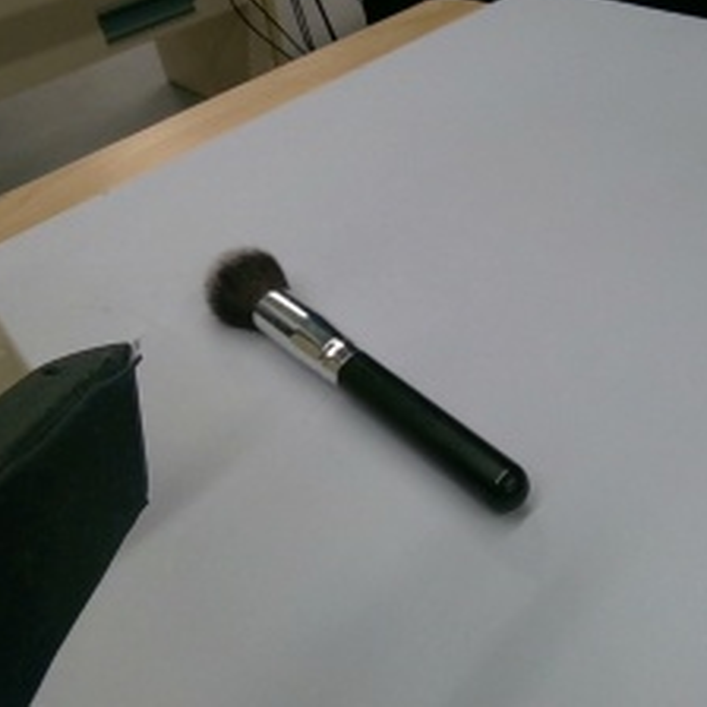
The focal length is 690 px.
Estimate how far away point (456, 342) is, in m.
0.276
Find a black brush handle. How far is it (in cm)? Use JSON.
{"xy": [484, 471], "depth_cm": 21.4}
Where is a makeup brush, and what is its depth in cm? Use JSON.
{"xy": [254, 304], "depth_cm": 28.0}
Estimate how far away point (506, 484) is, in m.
0.211
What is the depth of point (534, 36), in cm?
49.4
